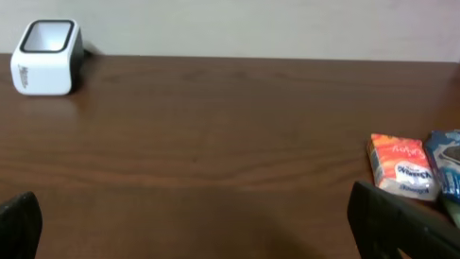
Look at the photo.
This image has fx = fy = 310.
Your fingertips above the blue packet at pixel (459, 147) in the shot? no
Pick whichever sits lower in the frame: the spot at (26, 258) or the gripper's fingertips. the spot at (26, 258)
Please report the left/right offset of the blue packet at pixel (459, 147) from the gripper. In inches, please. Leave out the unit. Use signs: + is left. -10.6
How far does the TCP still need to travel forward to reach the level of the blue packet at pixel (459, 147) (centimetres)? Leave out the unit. 18.7
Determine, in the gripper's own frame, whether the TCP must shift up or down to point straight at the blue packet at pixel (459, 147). down
